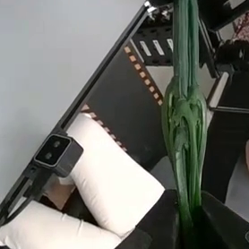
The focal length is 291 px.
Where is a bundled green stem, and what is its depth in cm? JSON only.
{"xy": [186, 183], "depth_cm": 9.6}
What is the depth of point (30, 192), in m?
0.370
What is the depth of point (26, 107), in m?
0.365
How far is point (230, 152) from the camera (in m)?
2.191
